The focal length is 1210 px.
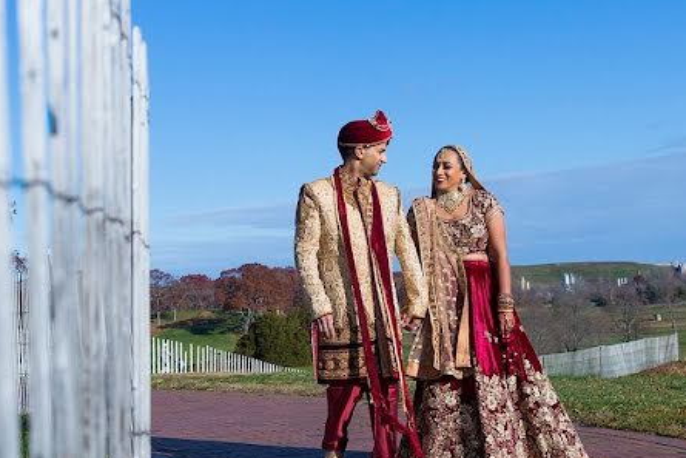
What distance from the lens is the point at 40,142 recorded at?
1686 mm

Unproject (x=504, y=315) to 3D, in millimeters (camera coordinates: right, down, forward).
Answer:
(999, 536, 7612)

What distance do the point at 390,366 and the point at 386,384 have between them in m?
0.12

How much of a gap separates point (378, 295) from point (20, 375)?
8826 millimetres

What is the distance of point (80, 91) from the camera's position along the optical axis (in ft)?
6.96

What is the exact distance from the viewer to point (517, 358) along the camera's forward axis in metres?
7.69

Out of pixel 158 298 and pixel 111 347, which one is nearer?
pixel 111 347

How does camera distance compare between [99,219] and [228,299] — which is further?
[228,299]

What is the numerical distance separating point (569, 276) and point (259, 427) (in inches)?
1626

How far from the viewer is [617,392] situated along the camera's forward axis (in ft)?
46.8

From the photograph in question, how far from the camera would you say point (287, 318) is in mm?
31059

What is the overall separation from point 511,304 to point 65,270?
231 inches

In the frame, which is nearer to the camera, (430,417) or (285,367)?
(430,417)

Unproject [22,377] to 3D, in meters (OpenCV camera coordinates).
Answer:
(-4.07, 1.88, 15.09)

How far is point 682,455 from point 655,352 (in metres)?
20.8

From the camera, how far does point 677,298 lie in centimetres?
5693

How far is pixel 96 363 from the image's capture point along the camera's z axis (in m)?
2.20

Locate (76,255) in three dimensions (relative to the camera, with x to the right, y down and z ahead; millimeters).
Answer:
(-455, 45, 2034)

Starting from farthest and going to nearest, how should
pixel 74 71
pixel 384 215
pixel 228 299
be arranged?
pixel 228 299
pixel 384 215
pixel 74 71

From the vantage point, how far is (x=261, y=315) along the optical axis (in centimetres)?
3166

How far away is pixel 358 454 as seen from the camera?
31.6 ft

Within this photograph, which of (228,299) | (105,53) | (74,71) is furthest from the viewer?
(228,299)

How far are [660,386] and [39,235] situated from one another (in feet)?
46.8
